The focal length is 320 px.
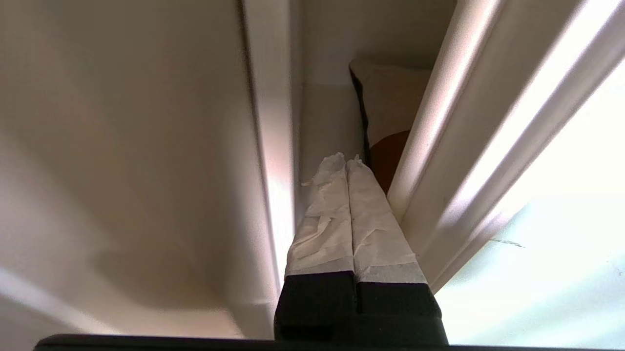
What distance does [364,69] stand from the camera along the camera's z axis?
644 millimetres

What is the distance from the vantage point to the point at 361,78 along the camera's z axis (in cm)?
63.3

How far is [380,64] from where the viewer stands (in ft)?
2.119

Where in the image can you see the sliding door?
(482, 130)

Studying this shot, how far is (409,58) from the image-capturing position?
65.7 cm

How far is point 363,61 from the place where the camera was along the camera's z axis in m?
0.654

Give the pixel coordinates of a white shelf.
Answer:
(324, 126)

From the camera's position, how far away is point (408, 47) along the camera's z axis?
0.641 meters

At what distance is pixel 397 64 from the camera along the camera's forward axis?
0.648m

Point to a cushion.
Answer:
(390, 111)
